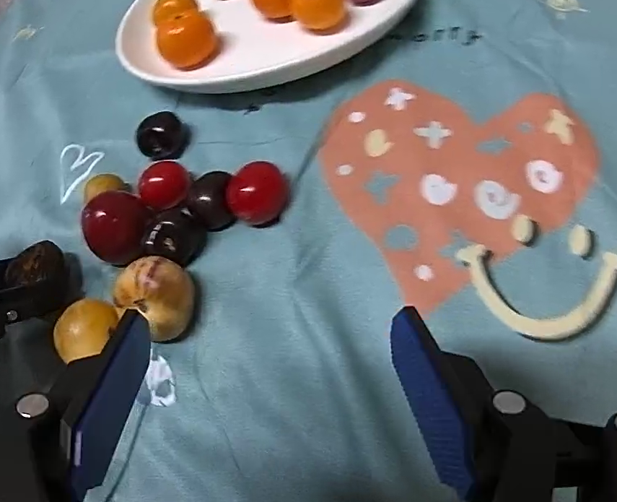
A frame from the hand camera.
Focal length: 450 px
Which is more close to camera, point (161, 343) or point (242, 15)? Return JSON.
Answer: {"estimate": "point (161, 343)"}
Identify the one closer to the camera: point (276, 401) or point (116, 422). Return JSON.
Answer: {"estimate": "point (116, 422)"}
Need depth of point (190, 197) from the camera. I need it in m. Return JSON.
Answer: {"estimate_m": 0.226}
